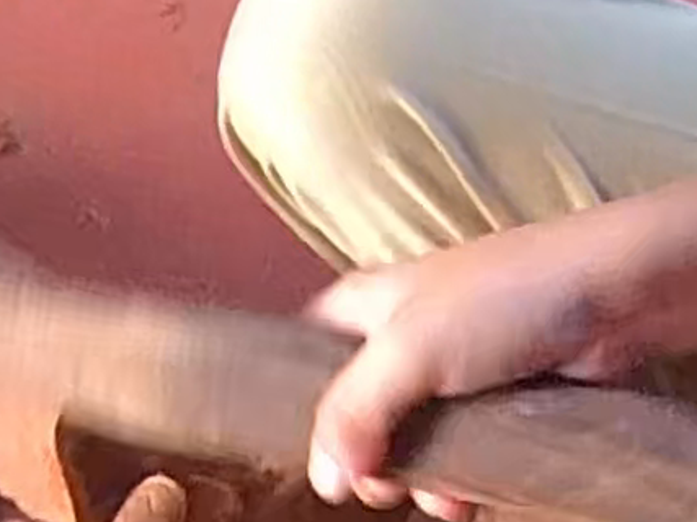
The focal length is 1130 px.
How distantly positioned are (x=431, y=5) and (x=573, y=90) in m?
0.045

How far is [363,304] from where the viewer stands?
0.305 meters

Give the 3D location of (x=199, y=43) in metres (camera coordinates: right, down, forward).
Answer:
(-0.107, -0.158, 0.854)

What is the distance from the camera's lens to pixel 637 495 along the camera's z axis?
0.885ft

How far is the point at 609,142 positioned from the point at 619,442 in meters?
0.086

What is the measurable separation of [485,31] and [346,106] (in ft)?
0.137

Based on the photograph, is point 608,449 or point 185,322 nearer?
point 608,449

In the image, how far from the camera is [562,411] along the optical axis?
0.918 feet

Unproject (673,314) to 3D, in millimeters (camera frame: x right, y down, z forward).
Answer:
(84, 14, 287)

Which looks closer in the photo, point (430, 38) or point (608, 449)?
point (608, 449)

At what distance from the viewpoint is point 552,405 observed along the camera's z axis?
0.282 meters

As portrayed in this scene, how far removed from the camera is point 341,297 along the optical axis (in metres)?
0.316

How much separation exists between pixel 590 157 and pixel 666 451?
3.39 inches

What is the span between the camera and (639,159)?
1.020 ft

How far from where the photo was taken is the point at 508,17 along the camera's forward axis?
307 millimetres

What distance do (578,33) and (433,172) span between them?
0.182ft

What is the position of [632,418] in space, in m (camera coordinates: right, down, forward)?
(0.071, 0.039, 0.277)

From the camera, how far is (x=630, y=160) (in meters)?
0.311

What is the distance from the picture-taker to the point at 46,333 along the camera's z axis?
32.2 centimetres

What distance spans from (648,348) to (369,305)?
0.075m
